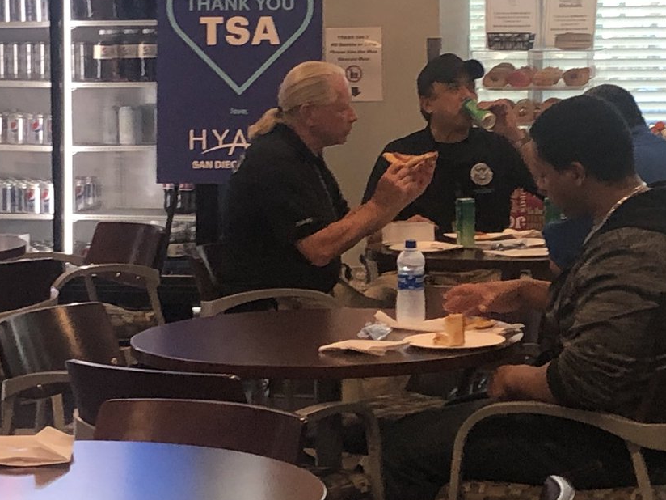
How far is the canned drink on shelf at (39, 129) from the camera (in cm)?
653.5
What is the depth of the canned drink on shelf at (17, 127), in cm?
653.5
